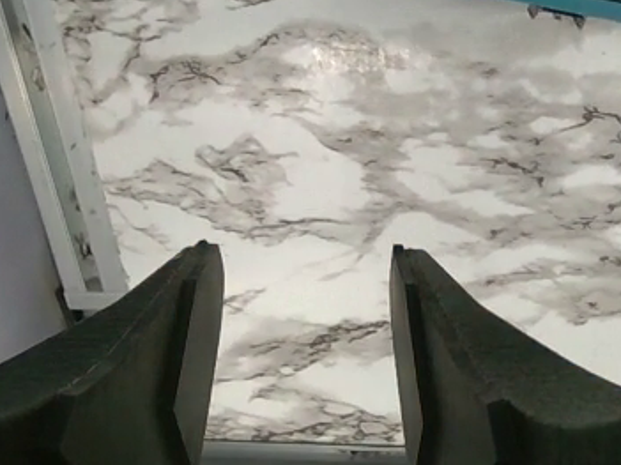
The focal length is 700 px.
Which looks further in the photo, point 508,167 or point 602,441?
point 508,167

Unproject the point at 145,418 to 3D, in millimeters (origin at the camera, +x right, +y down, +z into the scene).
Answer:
(-23, 25, 99)

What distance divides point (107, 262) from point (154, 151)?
7.4 cm

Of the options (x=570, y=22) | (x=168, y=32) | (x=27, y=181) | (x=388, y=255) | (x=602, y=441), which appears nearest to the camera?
(x=602, y=441)

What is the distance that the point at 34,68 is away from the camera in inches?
10.11

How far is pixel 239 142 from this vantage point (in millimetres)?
248

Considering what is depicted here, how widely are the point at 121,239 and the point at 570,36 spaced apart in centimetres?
18.4

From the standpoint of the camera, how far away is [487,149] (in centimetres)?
23.5

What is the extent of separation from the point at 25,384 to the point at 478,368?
5.1cm

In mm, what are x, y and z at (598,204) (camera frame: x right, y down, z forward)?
(101, -10, 239)

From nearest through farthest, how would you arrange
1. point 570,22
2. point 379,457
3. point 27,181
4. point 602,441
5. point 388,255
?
point 602,441 → point 570,22 → point 388,255 → point 27,181 → point 379,457

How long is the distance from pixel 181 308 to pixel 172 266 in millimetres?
15

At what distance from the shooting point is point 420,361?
11.5 cm

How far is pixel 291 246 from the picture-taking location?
0.269 m

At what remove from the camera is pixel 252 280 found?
281 mm

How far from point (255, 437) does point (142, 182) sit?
0.137 m

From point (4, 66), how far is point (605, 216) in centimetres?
23.0

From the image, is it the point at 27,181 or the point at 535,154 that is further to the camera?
the point at 27,181

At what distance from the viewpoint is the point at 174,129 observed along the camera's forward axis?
24.9 centimetres

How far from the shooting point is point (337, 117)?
237 mm

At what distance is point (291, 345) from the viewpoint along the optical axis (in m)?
0.296

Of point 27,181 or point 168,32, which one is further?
point 27,181

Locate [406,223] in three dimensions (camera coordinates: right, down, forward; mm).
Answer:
(35, -4, 256)
